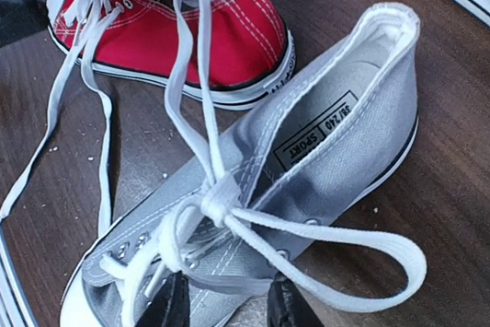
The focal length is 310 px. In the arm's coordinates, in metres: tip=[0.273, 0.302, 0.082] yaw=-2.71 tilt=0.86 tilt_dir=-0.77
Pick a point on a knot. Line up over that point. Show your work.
Knot: at (219, 201)
Going straight down, the gripper lands at: (246, 278)
Offset right in the picture ~ 0.004 m
Offset up in the picture ~ 0.028 m
Picture right, in the arm's axes = (cos(yaw), sin(yaw)) = (cos(-2.71), sin(-2.71)) = (-0.908, -0.418)
Picture up, in the arm's axes = (-sin(yaw), cos(yaw)) = (0.418, -0.908)
Move = offset right * picture right + offset up * picture up = 0.004 * (-0.908, -0.418) + 0.028 * (0.418, -0.908) = (0.008, -0.027) m
Goal = tip + move = (0.273, 0.302) + (0.008, -0.027) = (0.281, 0.275) m
Length of the move = sqrt(0.008**2 + (-0.027)**2) = 0.028 m
Already lined up (within 0.02 m)? 0.028 >= 0.02, so no
